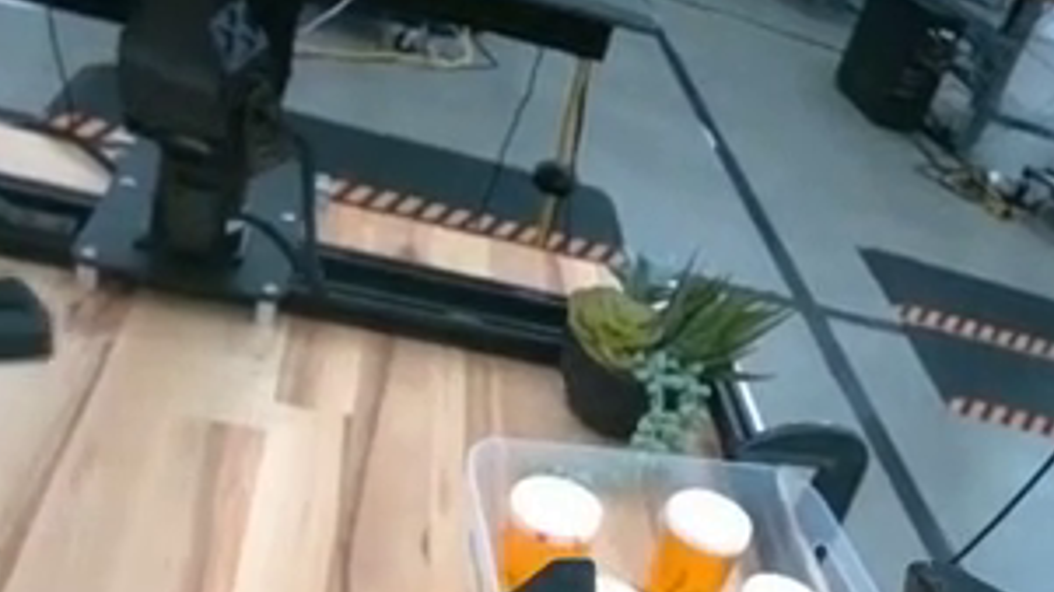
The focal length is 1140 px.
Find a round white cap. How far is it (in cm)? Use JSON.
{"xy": [551, 506], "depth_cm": 54.6}
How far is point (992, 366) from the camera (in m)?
3.371
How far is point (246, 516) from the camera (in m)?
0.573
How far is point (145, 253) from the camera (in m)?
0.698
